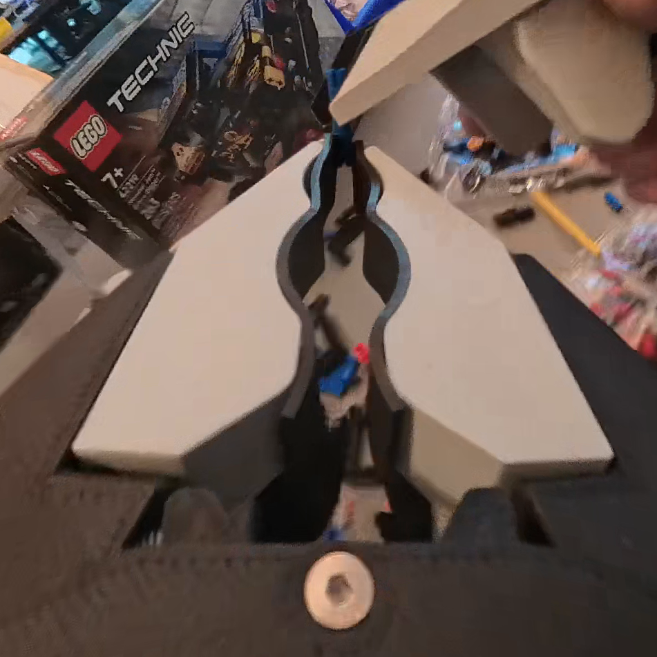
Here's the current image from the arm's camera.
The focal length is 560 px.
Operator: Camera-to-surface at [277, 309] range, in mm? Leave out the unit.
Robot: 85
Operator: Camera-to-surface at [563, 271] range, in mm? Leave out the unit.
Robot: 289
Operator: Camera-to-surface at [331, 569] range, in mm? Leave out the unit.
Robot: 58
